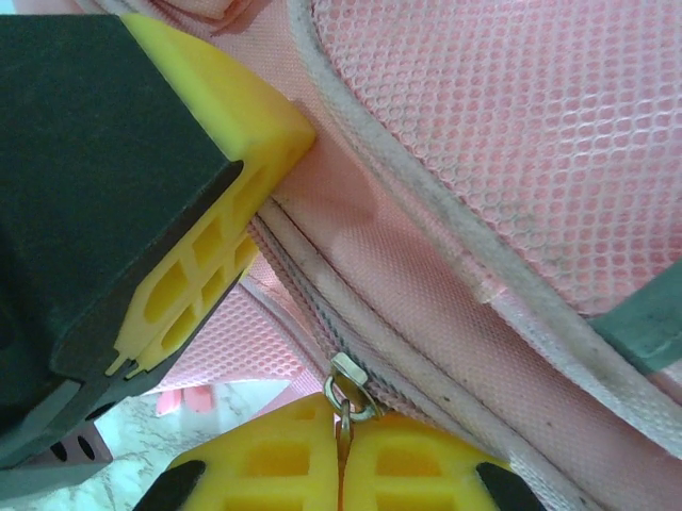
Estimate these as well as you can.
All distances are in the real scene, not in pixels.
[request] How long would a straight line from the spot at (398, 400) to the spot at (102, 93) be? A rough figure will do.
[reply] approx. 7 centimeters
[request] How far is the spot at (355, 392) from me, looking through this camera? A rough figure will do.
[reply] approx. 8 centimeters
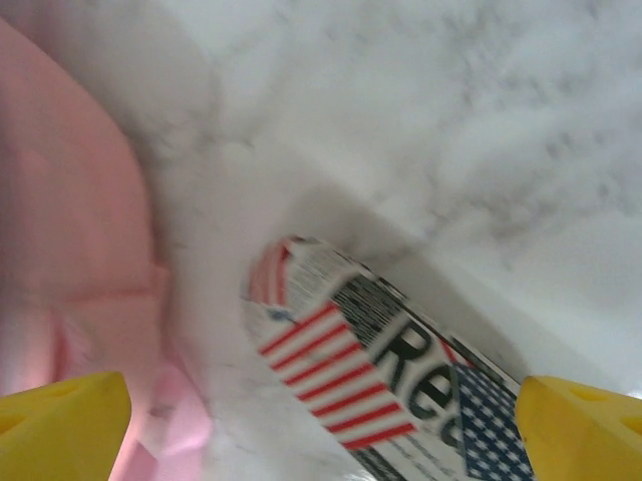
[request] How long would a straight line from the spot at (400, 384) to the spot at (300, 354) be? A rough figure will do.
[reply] approx. 4 centimeters
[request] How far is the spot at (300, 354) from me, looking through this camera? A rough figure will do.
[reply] approx. 15 centimeters
